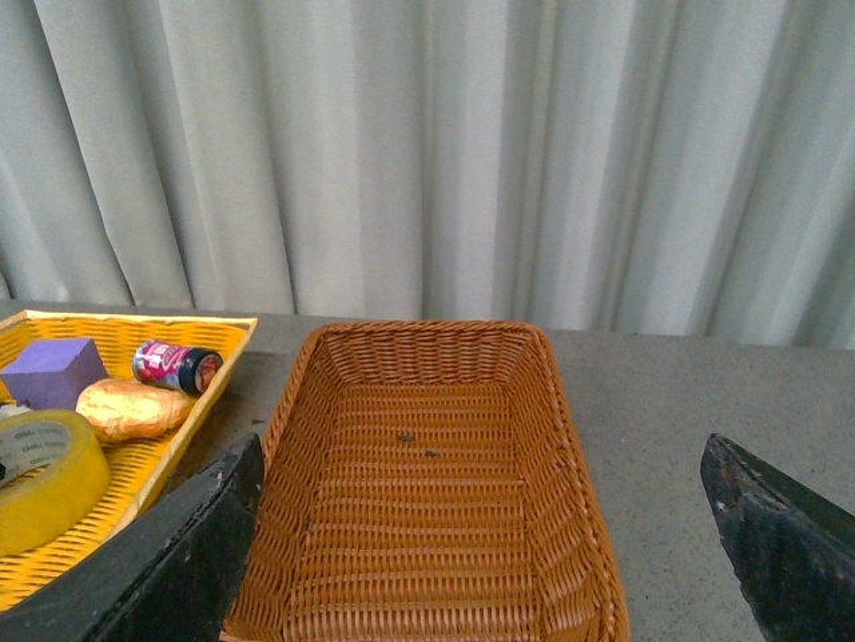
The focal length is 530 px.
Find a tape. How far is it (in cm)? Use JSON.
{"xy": [40, 507], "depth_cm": 38.7}
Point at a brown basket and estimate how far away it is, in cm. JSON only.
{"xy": [429, 511], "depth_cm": 41.5}
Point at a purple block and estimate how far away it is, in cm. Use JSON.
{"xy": [51, 371], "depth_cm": 49.0}
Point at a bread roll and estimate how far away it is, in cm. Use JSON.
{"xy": [123, 408], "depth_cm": 46.9}
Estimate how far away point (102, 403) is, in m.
0.468
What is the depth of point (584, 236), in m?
0.635
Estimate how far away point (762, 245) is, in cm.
63.7
